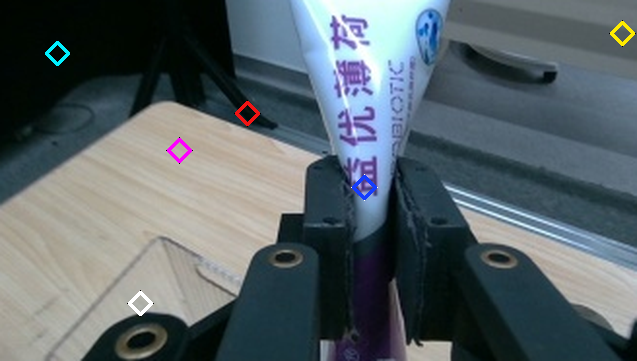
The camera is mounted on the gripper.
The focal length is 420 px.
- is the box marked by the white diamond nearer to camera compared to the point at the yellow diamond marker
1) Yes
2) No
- 1)
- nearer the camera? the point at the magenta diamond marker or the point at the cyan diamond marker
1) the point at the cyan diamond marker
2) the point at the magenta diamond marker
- 2)
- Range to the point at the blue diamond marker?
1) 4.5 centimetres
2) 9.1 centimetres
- 2)
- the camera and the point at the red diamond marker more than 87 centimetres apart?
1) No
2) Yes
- 2)
